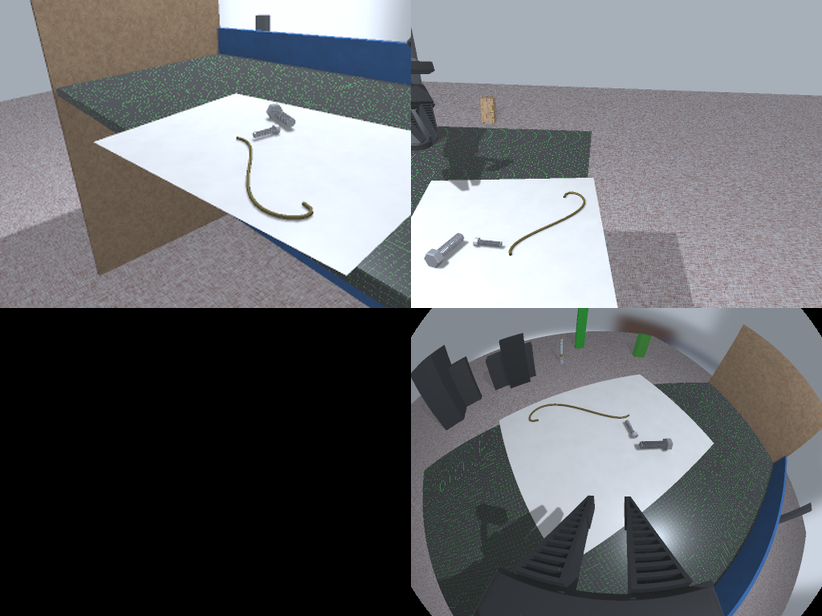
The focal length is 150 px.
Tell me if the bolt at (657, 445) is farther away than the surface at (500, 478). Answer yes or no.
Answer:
Yes.
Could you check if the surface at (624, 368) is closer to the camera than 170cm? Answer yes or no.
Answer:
No.
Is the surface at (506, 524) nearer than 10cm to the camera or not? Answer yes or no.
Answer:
No.
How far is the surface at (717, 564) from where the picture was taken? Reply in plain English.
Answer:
27.1cm.
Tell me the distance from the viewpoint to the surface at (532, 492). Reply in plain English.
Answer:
Roughly 28.5cm from the viewpoint.
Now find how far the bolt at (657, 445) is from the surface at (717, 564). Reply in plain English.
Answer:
It comes to 37.8cm.
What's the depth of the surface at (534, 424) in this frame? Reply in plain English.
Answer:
About 36.8cm from the camera.
